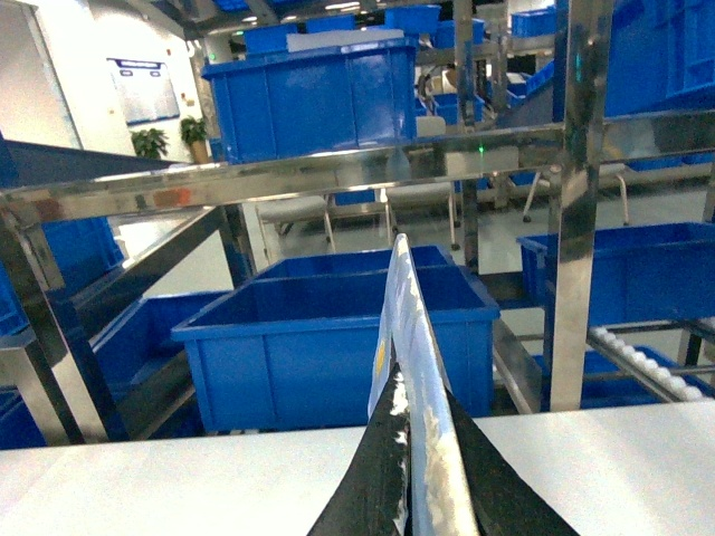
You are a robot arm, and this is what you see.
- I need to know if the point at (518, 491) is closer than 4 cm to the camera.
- No.
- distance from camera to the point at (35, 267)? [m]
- 0.546 m.
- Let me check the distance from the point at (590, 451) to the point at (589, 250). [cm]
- 22.8 cm.
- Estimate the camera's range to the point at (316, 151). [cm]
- 75.7 cm.
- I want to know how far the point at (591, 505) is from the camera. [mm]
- 450 mm.
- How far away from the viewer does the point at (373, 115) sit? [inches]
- 28.9 in.
